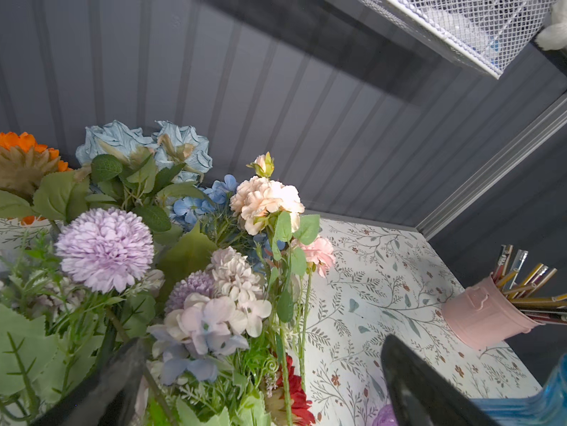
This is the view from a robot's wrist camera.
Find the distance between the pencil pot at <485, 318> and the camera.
Its depth is about 46.9 centimetres.
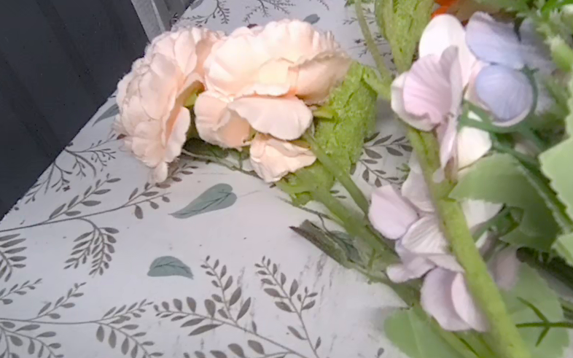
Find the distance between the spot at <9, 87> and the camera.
Its depth is about 35.2 centimetres.
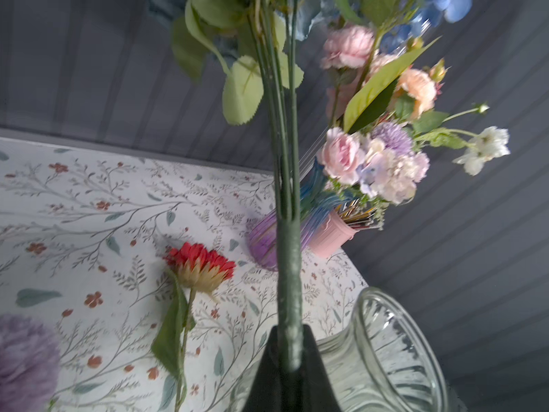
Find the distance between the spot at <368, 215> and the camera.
Its depth is about 51.1 centimetres.
